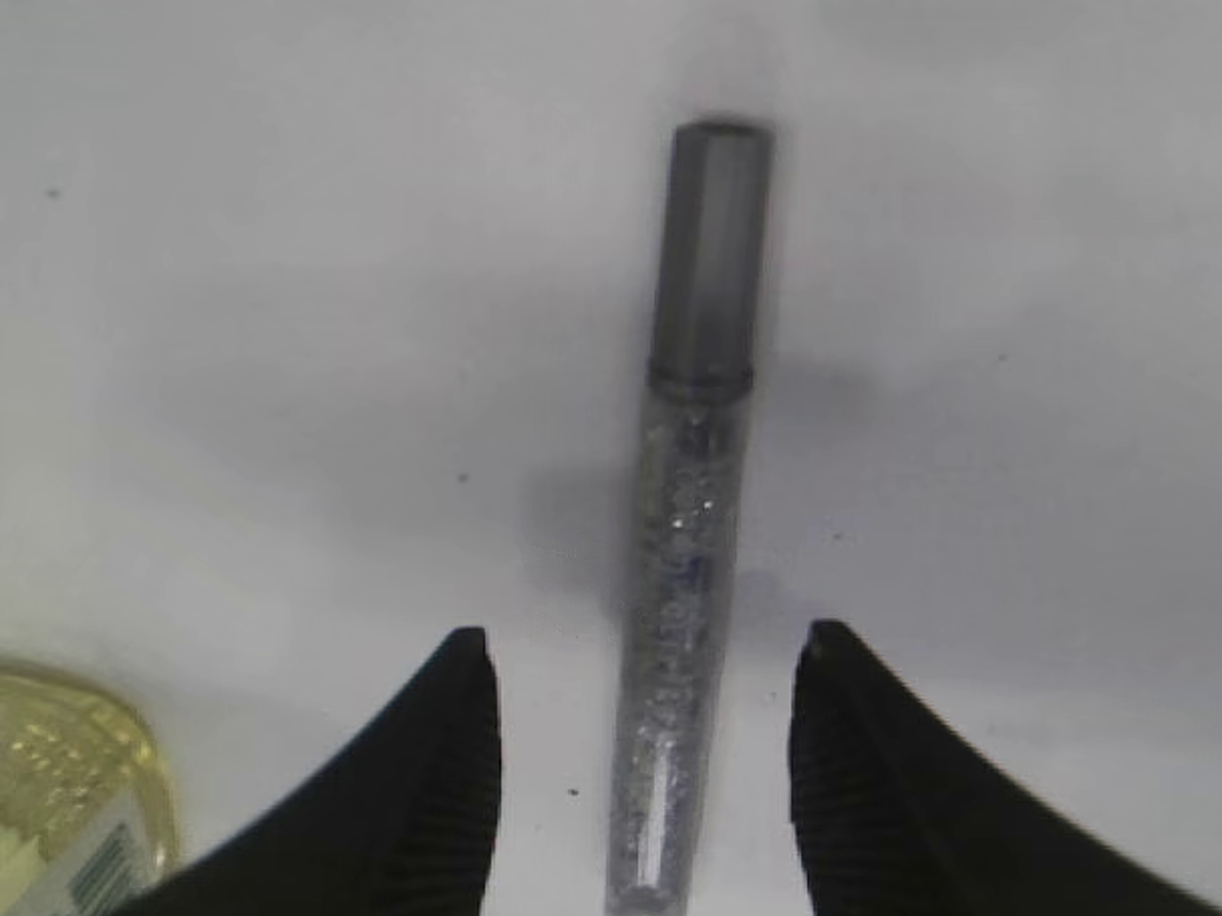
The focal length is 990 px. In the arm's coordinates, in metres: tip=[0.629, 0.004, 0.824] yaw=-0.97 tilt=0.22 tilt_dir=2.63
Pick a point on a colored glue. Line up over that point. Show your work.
Colored glue: pixel (685, 606)
Where the gripper would land: (661, 574)
Offset right in the image: about 0.004 m
Offset up in the image: about -0.005 m
Image right, in the arm's axes = (cos(yaw), sin(yaw)) = (cos(-0.97), sin(-0.97)) = (0.565, -0.825)
Image up, in the arm's axes = (-sin(yaw), cos(yaw)) = (0.825, 0.565)
Move = offset right * image right + offset up * image up = 0.004 * (0.565, -0.825) + (-0.005) * (0.825, 0.565) = (-0.002, -0.006) m
Goal = tip + move = (0.629, 0.004) + (-0.002, -0.006) = (0.627, -0.002) m
Length of the move = sqrt((-0.002)^2 + (-0.006)^2) = 0.006 m
Lined up before moving (within 0.02 m)? 0.006 < 0.02, so yes
